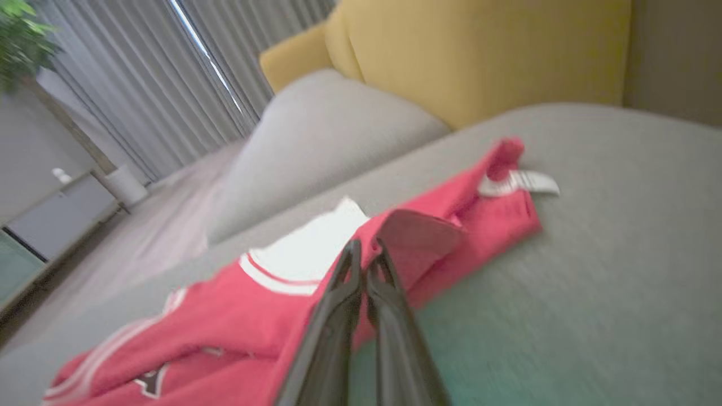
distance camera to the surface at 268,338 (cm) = 16
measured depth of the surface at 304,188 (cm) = 53
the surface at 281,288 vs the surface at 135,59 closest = surface at 281,288
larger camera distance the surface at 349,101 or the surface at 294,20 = surface at 294,20
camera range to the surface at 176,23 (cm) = 271
